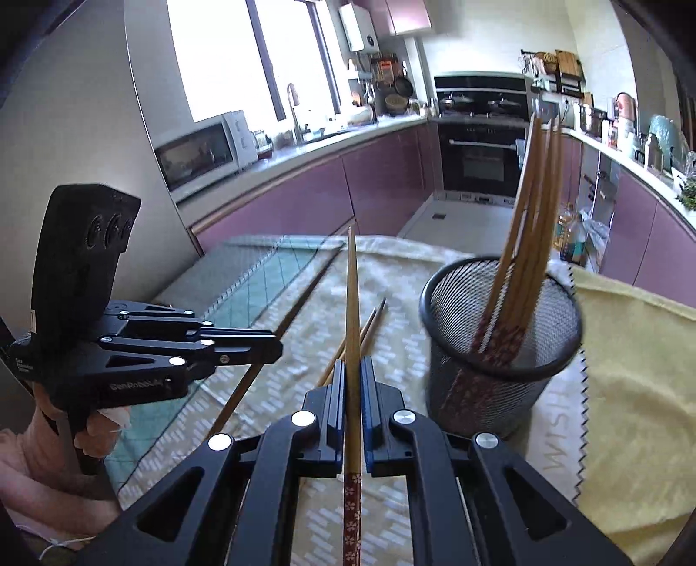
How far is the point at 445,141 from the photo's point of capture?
1828 mm

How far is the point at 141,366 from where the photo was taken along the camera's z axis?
0.088 metres

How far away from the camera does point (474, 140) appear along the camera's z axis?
1.698 meters

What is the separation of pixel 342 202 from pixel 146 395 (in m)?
1.111

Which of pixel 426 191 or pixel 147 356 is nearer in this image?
pixel 147 356

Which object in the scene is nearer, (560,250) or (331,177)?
(331,177)

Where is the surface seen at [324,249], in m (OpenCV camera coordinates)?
(-0.036, -0.073, 0.374)

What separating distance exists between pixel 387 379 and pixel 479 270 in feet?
0.361

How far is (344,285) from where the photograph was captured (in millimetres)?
308

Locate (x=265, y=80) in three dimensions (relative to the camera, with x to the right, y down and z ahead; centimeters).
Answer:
(-54.5, -142.8, 122.1)

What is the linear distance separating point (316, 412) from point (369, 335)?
164mm

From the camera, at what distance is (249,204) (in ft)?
2.294

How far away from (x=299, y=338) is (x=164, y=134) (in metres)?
0.803

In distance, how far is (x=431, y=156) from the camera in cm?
197.5

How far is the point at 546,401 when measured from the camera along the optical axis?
14.9cm

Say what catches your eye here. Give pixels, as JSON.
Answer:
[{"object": "round black wire-mesh holder", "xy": [500, 369]}]

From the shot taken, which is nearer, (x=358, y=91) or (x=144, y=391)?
(x=144, y=391)

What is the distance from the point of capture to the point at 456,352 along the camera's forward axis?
10.1 centimetres
